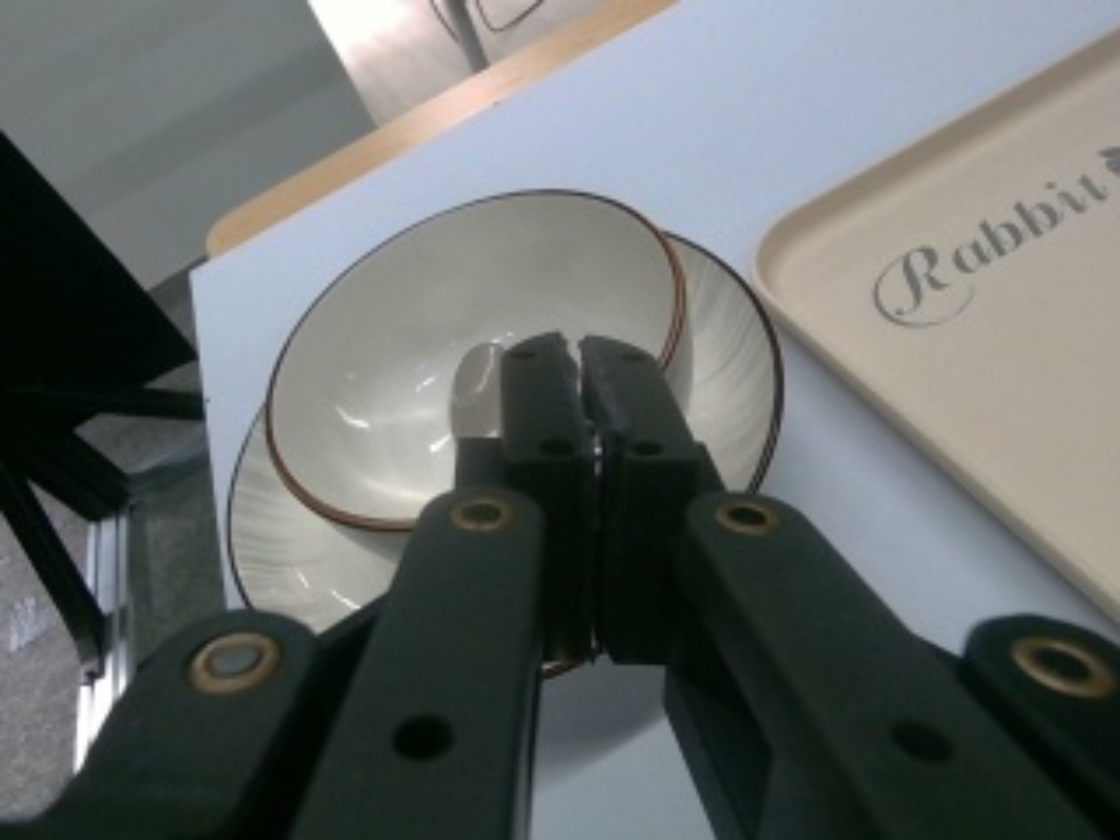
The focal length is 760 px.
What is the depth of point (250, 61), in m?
1.608
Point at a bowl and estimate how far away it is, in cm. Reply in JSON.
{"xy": [544, 260], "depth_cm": 23.1}
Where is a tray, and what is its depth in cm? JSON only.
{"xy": [1020, 278], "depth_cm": 23.6}
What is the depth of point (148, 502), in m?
1.393
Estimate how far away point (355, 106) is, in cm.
176.0
